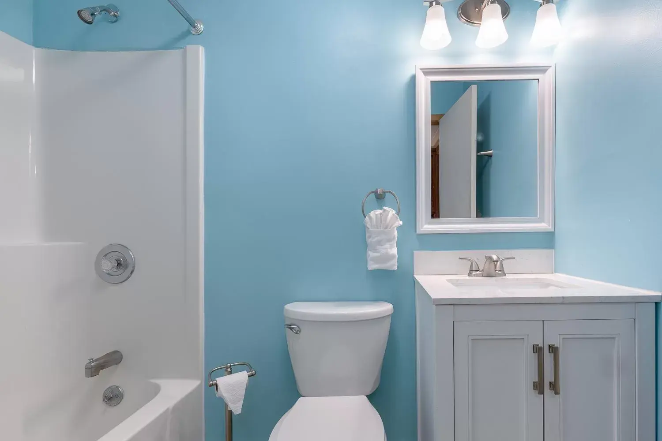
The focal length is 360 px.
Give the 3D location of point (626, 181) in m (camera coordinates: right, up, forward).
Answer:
(0.95, 0.12, 1.13)

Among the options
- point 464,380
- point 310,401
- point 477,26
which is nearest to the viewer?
point 464,380

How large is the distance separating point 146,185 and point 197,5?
82 cm

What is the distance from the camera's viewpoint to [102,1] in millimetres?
1614

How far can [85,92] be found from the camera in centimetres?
156

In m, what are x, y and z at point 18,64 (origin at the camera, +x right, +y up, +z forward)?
(-1.30, 0.65, 1.48)

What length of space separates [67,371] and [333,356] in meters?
1.11

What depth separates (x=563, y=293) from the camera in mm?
1105

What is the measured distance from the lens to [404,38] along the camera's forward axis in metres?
1.54

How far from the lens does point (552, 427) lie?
1.07 m

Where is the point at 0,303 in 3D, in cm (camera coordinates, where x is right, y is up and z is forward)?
(-121, -30, 130)

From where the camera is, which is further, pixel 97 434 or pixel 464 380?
pixel 97 434

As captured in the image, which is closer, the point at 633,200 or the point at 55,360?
the point at 633,200

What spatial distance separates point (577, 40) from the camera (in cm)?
138

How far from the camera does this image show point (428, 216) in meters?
1.53

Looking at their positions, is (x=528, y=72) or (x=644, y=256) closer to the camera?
(x=644, y=256)

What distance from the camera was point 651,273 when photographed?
1058 mm

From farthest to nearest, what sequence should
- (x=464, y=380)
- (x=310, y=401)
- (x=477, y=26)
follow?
(x=477, y=26)
(x=310, y=401)
(x=464, y=380)

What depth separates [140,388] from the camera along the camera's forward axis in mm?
1503

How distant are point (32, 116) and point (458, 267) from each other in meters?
1.96

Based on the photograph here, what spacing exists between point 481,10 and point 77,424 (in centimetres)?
239

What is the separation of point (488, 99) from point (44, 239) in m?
2.02

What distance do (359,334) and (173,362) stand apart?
32.2 inches
